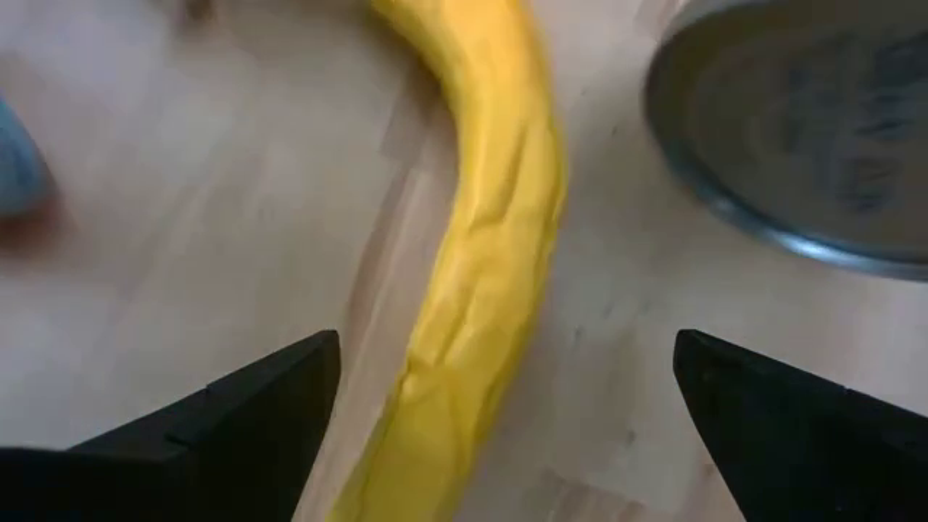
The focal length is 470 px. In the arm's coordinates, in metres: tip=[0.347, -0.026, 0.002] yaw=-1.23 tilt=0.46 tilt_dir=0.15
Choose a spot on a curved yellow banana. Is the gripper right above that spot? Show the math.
Curved yellow banana: at (486, 248)
Spot straight below the gripper: (511, 347)
Offset right in the picture ≈ -0.008 m
Offset up in the picture ≈ 0.021 m
Picture right, in the arm's axes = (cos(yaw), sin(yaw)) = (cos(-1.23), sin(-1.23)) = (0.334, -0.942)
Picture up, in the arm's axes = (-sin(yaw), cos(yaw)) = (0.942, 0.334)
Move = offset right · picture right + offset up · picture up = -0.008 · (0.334, -0.942) + 0.021 · (0.942, 0.334) = (0.017, 0.015) m
New position = tip + move = (0.347, -0.026) + (0.017, 0.015) = (0.364, -0.011) m
Length of the move = √(0.017² + 0.015²) = 0.023 m
Lined up (within 0.02 m)? 0.023 ≥ 0.02, so no
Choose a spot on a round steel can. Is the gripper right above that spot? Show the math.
Round steel can: at (805, 123)
Spot straight below the gripper: (511, 347)
Offset right in the picture ≈ 0.054 m
Offset up in the picture ≈ 0.045 m
Picture right, in the arm's axes = (cos(yaw), sin(yaw)) = (cos(-1.23), sin(-1.23)) = (0.334, -0.942)
Picture up, in the arm's axes = (-sin(yaw), cos(yaw)) = (0.942, 0.334)
Move = offset right · picture right + offset up · picture up = 0.054 · (0.334, -0.942) + 0.045 · (0.942, 0.334) = (0.060, -0.036) m
New position = tip + move = (0.347, -0.026) + (0.060, -0.036) = (0.407, -0.062) m
Length of the move = √(0.060² + (-0.036)²) = 0.070 m
Lined up (within 0.02 m)? 0.070 ≥ 0.02, so no
